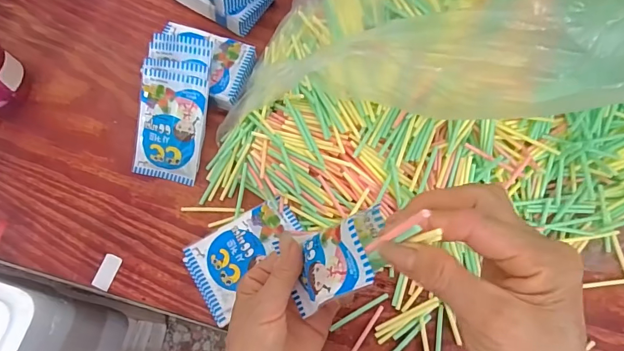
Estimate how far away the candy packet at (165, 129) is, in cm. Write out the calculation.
Opposite edges: (176, 69), (165, 179)
Real size ≈ 10.9 cm
Size in pixels = sqrt((176 - 165)^2 + (179 - 69)^2) = 111 px
Focal length ≈ 420 px
Distance from the camera = focal length * real size / size in pixels = 420 * 10.9 / 111 = 41.2 cm
